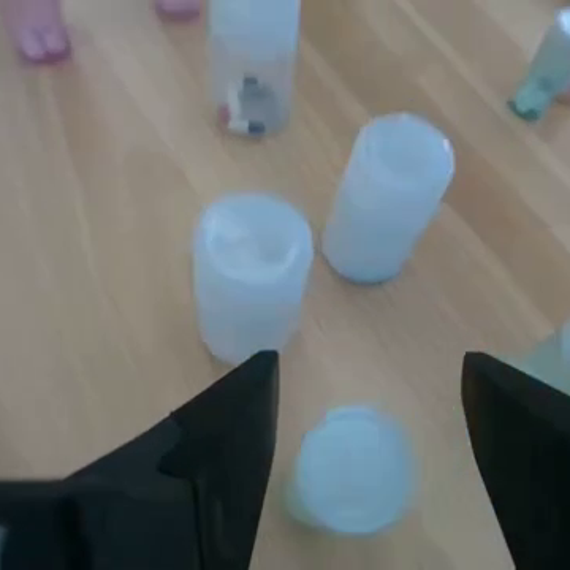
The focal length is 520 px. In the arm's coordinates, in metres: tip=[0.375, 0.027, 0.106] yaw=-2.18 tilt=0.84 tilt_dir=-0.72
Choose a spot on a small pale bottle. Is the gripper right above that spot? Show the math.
Small pale bottle: pixel (350, 466)
Spot straight below the gripper: (327, 439)
Gap right in the image ≈ -0.002 m
Gap up in the image ≈ -0.018 m
Image right, in the arm's axes = (cos(yaw), sin(yaw)) = (cos(-2.18), sin(-2.18)) = (-0.572, -0.820)
Image up, in the arm's axes = (-sin(yaw), cos(yaw)) = (0.820, -0.572)
Move = gap right × image right + gap up × image up = -0.002 × (-0.572, -0.820) + (-0.018) × (0.820, -0.572) = (-0.014, 0.012) m
Goal = tip + move = (0.375, 0.027) + (-0.014, 0.012) = (0.361, 0.039) m
Distance to move = √((-0.014)² + 0.012²) = 0.018 m
Lined up (within 0.02 m)? 0.018 < 0.02, so yes
